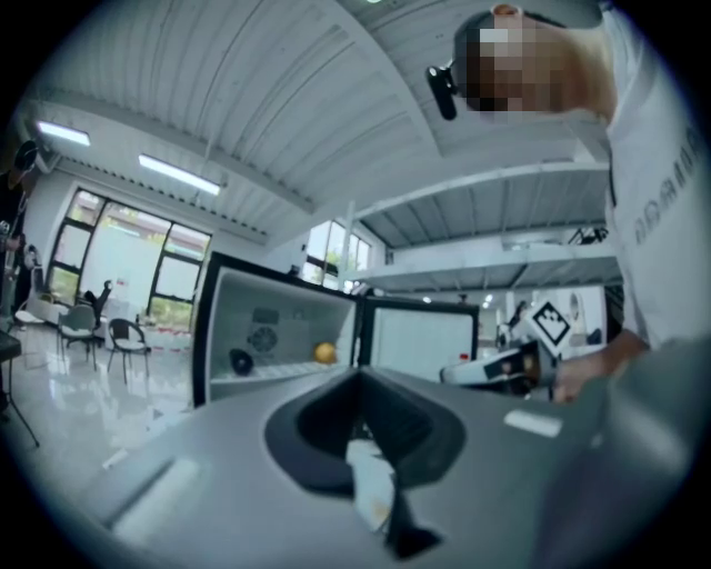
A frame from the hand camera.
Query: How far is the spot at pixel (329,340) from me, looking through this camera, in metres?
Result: 0.537 metres
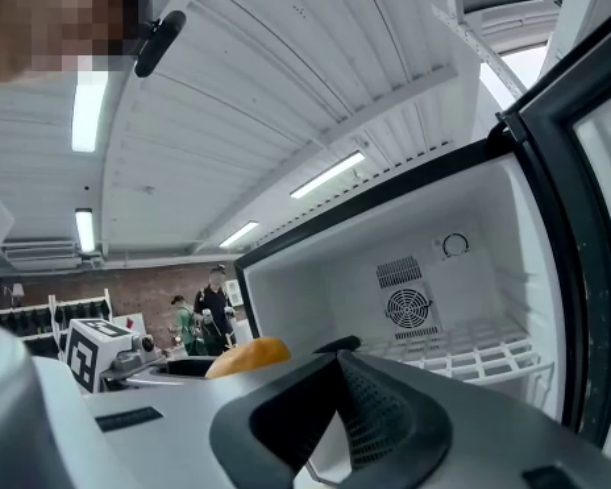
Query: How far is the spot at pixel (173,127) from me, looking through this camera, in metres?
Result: 1.620 metres
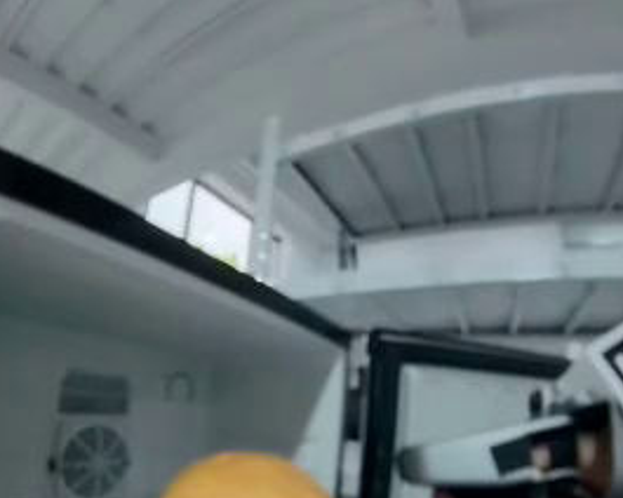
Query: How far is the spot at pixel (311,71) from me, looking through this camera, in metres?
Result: 1.961 metres
